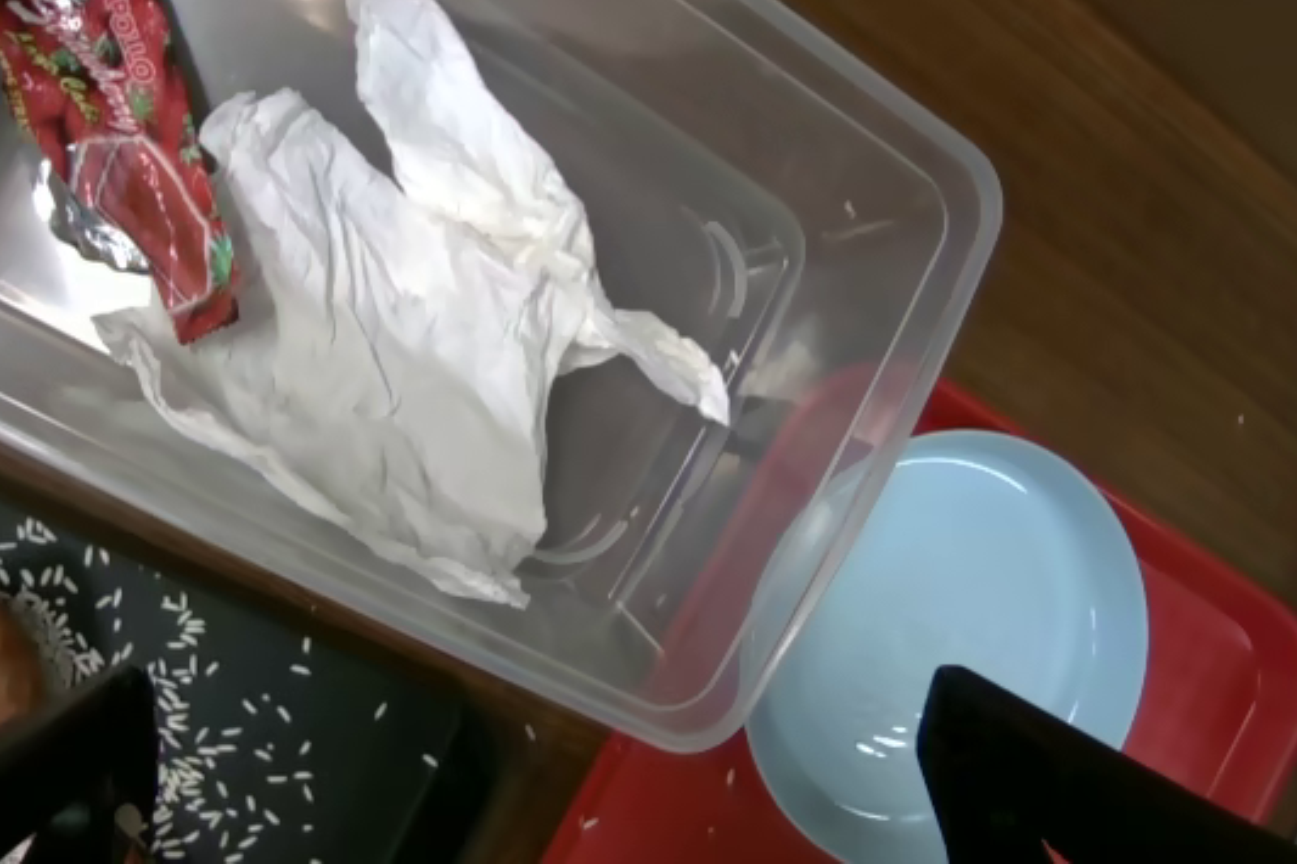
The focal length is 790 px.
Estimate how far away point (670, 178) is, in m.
0.30
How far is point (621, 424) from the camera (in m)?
0.30
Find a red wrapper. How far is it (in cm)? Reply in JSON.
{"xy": [81, 37], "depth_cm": 25.2}
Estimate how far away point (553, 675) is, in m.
0.20
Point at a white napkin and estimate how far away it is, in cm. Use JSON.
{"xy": [366, 390], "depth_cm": 27.3}
